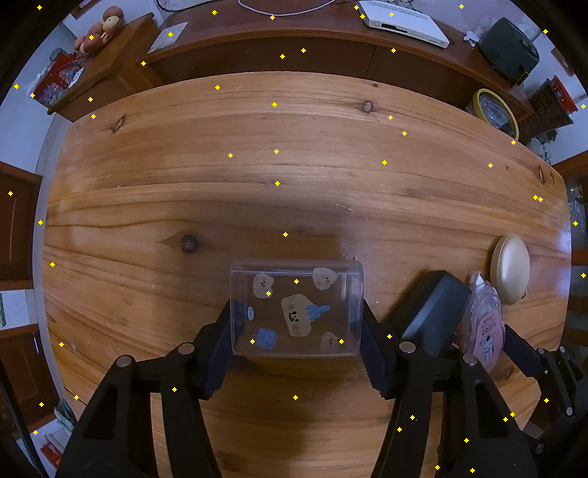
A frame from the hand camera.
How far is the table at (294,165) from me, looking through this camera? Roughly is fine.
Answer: around 0.13 meters
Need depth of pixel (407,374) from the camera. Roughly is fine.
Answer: around 0.06 meters
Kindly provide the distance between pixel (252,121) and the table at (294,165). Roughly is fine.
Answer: around 0.04 meters
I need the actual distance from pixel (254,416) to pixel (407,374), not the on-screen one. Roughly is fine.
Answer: around 0.11 meters
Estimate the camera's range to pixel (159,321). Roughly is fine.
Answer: around 0.12 meters
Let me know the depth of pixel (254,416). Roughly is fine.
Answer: around 0.12 meters
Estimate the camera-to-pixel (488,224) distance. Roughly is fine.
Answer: around 0.12 meters
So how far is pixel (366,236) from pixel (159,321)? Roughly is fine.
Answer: around 0.14 meters
